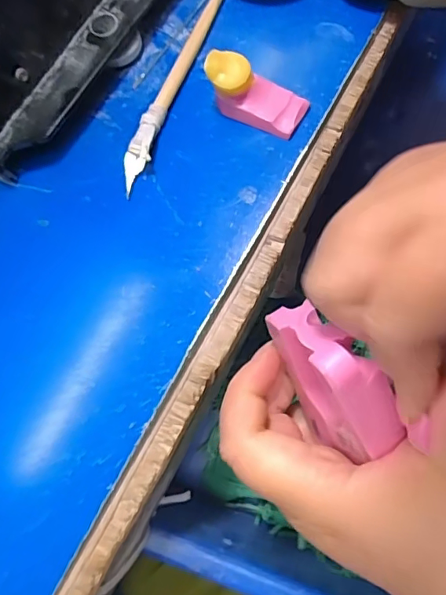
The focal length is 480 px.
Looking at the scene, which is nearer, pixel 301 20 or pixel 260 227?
pixel 260 227

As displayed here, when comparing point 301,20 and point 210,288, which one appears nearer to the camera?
point 210,288

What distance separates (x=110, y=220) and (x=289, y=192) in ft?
0.256

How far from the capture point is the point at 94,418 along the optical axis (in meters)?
0.202

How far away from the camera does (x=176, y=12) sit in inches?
9.56

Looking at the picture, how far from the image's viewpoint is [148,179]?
8.76 inches

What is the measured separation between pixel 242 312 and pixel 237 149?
74 mm

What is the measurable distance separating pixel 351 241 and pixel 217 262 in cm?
8.8

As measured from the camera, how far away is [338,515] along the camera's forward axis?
149mm

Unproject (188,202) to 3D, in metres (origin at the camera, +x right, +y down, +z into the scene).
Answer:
(-0.012, -0.042, 0.215)

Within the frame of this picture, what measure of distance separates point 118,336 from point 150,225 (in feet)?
0.159

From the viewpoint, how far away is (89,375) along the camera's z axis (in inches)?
8.17

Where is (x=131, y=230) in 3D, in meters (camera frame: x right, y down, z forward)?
(-0.035, -0.029, 0.219)

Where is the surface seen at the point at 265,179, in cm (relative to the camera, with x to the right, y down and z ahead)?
(2.1, -5.2, 21.1)

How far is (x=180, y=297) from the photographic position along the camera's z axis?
20.6 centimetres

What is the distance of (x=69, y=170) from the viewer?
232 mm

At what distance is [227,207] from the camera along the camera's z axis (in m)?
0.211

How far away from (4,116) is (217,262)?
0.107 meters

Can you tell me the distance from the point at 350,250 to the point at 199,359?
0.095 meters

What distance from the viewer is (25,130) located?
0.223 meters
